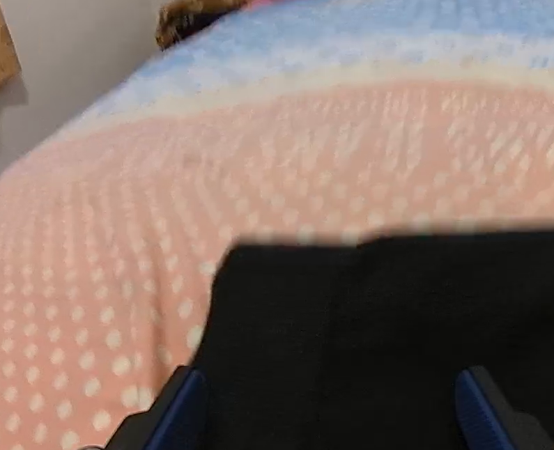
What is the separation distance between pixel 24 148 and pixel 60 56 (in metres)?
0.414

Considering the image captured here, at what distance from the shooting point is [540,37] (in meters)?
0.479

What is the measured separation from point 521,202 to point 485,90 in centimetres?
18.4

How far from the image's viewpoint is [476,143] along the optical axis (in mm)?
277

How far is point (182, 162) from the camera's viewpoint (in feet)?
1.184

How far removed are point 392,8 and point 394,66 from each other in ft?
1.400

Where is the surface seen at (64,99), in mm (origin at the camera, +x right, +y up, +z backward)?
(-875, 520, -1559)

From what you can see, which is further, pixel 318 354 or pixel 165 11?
pixel 165 11

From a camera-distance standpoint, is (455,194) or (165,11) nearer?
(455,194)

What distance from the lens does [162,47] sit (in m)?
1.718

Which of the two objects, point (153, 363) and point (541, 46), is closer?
point (153, 363)

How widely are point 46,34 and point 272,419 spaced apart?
1809 mm

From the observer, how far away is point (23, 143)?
55.20 inches

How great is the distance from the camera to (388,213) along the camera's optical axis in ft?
0.770

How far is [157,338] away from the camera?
198mm

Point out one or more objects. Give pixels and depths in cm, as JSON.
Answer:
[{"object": "dotted bedspread", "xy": [74, 288], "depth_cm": 25.2}]

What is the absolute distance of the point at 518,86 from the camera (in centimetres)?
34.6

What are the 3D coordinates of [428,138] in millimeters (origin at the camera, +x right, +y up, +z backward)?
(109, 64, -296)
